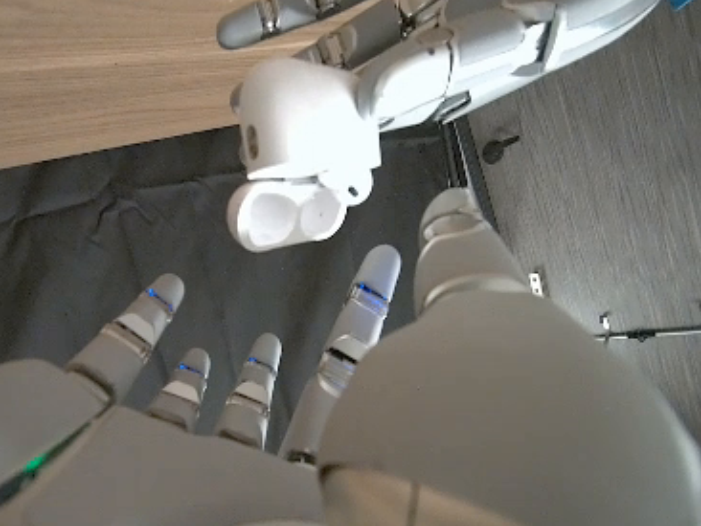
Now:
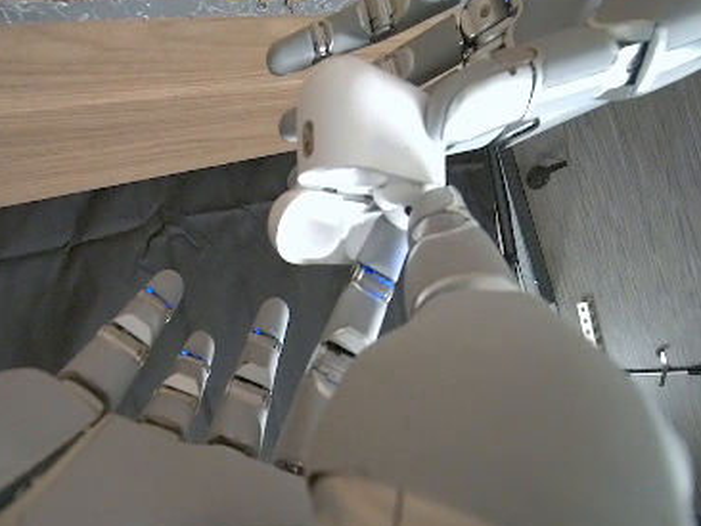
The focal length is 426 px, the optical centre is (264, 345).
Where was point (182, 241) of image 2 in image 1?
[135, 216]
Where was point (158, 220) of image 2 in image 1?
[108, 194]
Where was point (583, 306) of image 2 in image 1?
[534, 277]
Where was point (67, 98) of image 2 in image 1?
[0, 63]
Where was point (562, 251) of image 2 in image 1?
[515, 224]
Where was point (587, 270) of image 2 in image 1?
[538, 242]
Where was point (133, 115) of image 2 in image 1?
[73, 83]
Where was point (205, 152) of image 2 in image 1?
[155, 122]
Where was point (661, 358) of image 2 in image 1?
[604, 324]
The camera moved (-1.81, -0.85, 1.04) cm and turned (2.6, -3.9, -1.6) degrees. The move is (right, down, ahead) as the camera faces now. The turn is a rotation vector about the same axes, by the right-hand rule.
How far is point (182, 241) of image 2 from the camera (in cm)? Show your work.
Same point in image 1: (135, 216)
Lens distortion: small, but non-square pixels can throw off triangulation
Depth by eye ~ 56.7 cm
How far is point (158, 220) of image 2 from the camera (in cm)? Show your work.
Same point in image 1: (108, 194)
Lens distortion: small, but non-square pixels can throw off triangulation
Depth by eye ~ 55.2 cm
